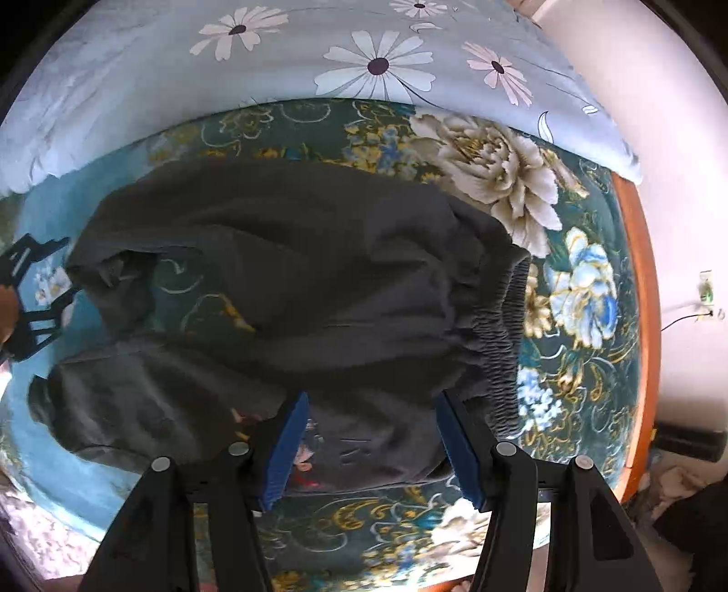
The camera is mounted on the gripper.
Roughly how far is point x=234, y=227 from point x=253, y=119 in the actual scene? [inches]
6.6 inches.
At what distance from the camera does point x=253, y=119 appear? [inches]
11.3 inches.
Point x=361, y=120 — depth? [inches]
12.4 inches.
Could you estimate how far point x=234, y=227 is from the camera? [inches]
10.8 inches.
